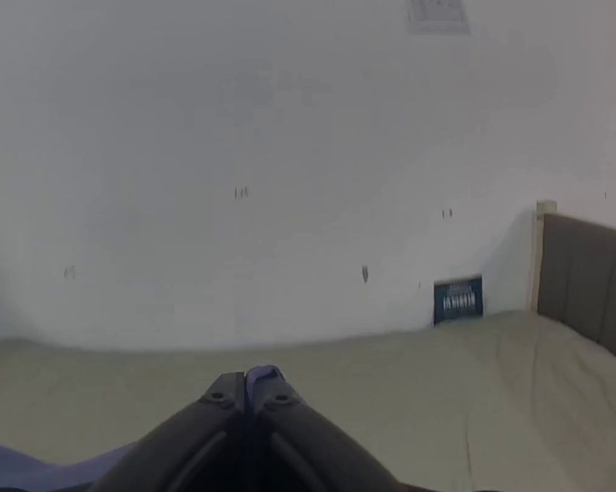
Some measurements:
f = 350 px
- camera-to-spot at [419, 443] distance (cm): 56.0
- camera-to-spot at [195, 428] distance (cm): 7.5
- camera-to-spot at [521, 454] distance (cm): 46.6
- camera-to-spot at [151, 458] distance (cm): 6.0
- camera-to-spot at [226, 268] distance (cm): 101.1
- camera-to-spot at [309, 144] distance (cm): 95.5
